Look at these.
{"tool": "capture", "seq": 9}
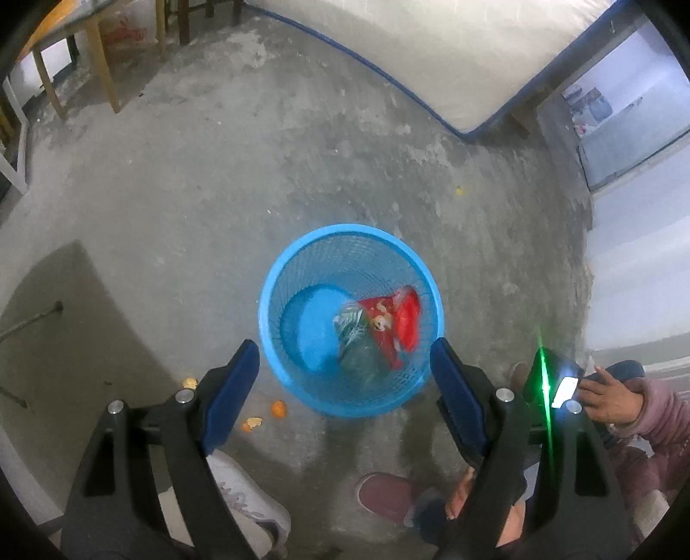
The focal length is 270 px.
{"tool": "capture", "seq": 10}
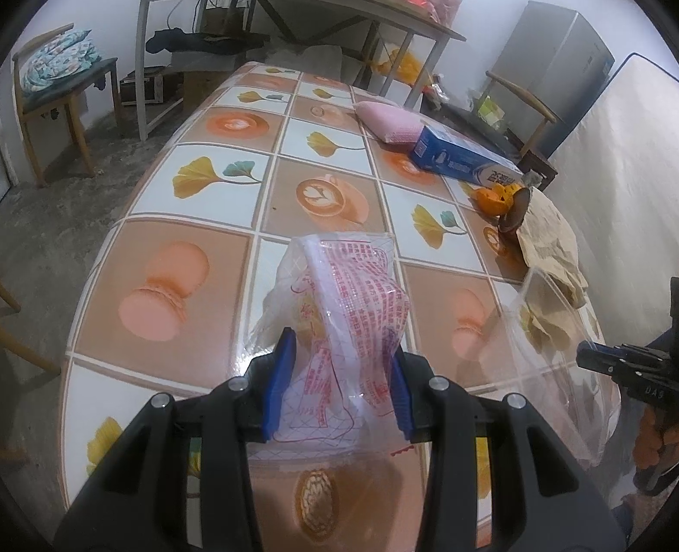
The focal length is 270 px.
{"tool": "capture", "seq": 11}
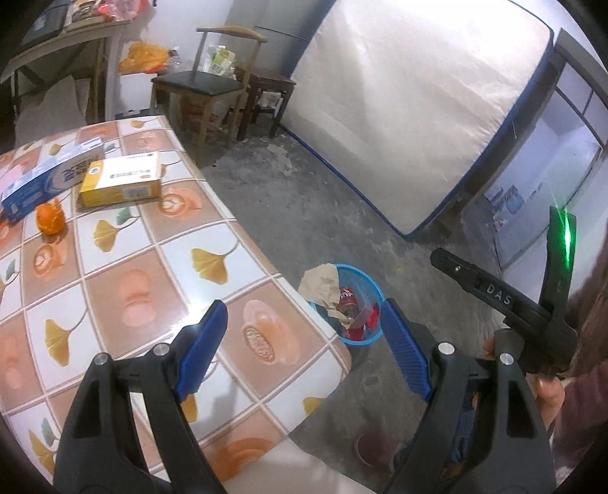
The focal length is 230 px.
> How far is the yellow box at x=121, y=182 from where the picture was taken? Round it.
22 cm
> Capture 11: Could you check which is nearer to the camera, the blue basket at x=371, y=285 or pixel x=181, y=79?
the blue basket at x=371, y=285
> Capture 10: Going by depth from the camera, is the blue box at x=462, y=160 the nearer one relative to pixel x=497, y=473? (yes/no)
no
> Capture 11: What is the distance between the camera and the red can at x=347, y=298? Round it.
66 cm
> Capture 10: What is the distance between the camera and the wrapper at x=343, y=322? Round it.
10 cm
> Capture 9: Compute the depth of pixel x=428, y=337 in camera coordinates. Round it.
36 cm
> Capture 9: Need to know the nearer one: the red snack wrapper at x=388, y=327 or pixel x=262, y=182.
the red snack wrapper at x=388, y=327
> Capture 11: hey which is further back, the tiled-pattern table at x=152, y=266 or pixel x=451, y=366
the tiled-pattern table at x=152, y=266
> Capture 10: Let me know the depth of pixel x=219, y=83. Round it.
80 cm
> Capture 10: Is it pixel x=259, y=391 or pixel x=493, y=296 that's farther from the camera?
pixel x=493, y=296
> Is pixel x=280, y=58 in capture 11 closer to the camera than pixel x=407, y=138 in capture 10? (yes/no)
no
